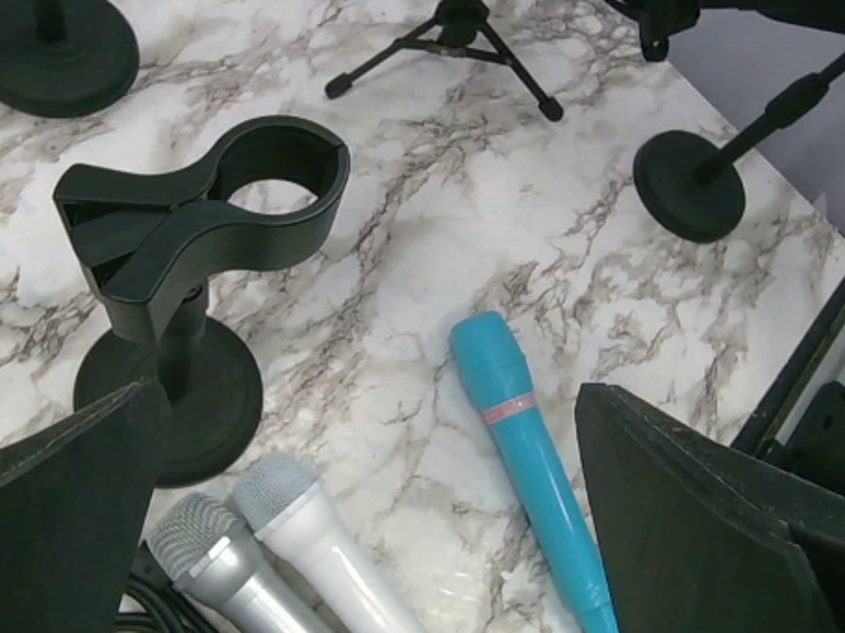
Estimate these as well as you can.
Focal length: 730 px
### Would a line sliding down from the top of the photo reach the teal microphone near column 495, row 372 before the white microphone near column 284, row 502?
Yes

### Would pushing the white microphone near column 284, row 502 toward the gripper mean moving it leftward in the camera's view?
No

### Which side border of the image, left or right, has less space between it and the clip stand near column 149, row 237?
Left

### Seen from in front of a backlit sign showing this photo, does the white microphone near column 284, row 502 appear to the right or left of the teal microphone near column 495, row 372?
Left

